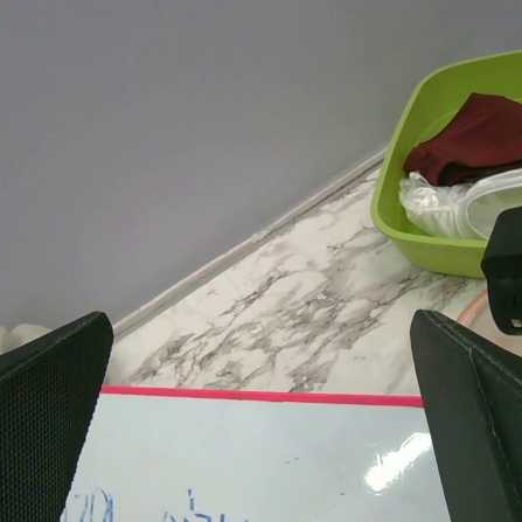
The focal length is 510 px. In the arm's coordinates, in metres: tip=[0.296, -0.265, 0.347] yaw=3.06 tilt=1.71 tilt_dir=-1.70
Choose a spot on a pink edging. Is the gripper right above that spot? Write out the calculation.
Pink edging: at (144, 391)
Going straight down, the gripper lands: below the picture
Gap right in the picture ≈ -0.158 m
Gap up in the picture ≈ 0.111 m
Picture right, in the arm's axes = (cos(yaw), sin(yaw)) = (cos(3.06), sin(3.06)) = (-0.997, 0.082)
Picture up, in the arm's axes = (-sin(yaw), cos(yaw)) = (-0.082, -0.997)
Move = gap right × picture right + gap up × picture up = -0.158 × (-0.997, 0.082) + 0.111 × (-0.082, -0.997) = (0.148, -0.124) m
Goal = tip + move = (0.296, -0.265) + (0.148, -0.124) = (0.444, -0.389) m
Length of the move = √(0.148² + (-0.124)²) = 0.193 m
Lined up (within 0.02 m)? 0.193 ≥ 0.02, so no
